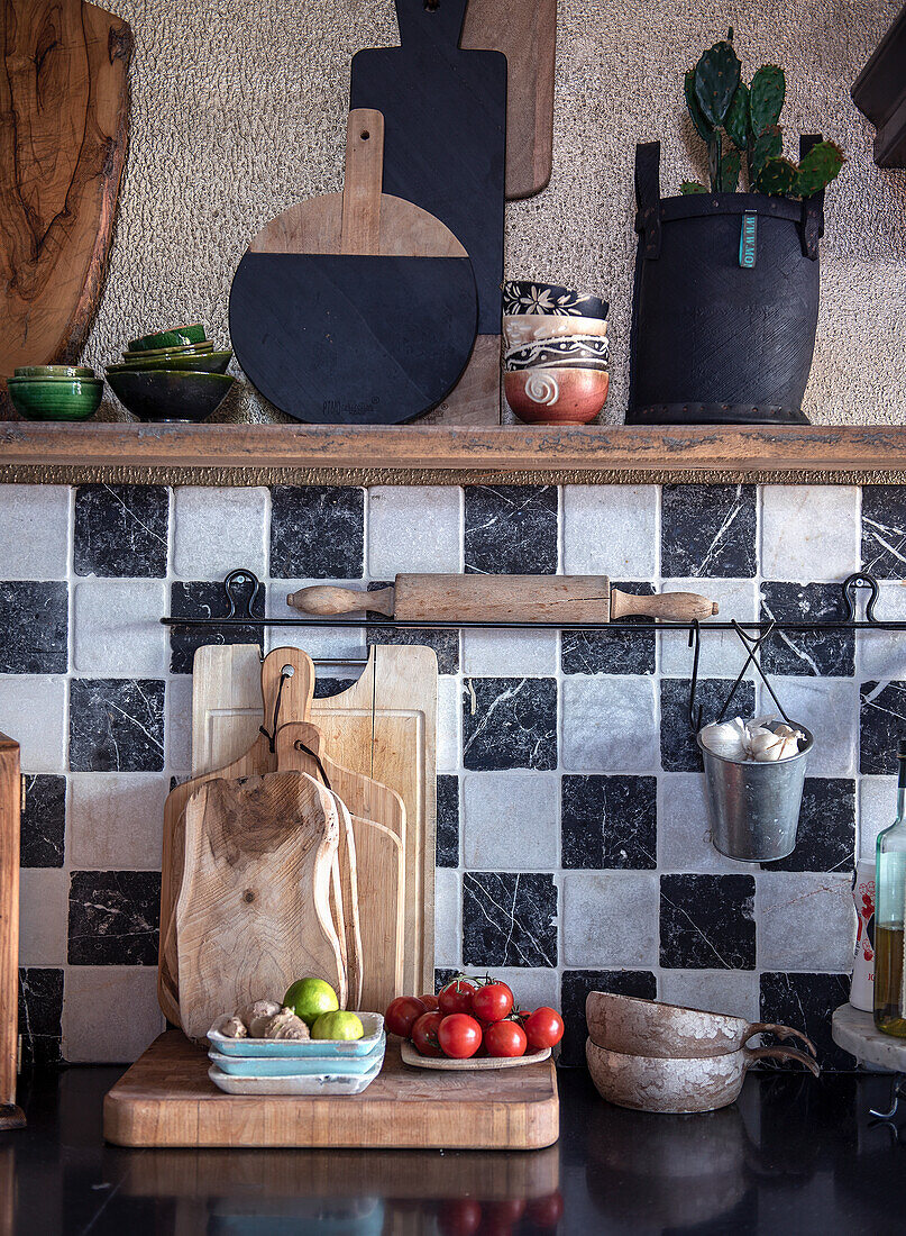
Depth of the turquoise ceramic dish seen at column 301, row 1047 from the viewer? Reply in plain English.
Seen from the camera, the turquoise ceramic dish seen at column 301, row 1047 lies at a depth of 1.68 m.
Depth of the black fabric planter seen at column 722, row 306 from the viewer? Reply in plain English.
Seen from the camera, the black fabric planter seen at column 722, row 306 lies at a depth of 1.81 m.
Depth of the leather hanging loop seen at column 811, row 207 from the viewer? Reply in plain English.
Seen from the camera, the leather hanging loop seen at column 811, row 207 lies at a depth of 1.82 m.
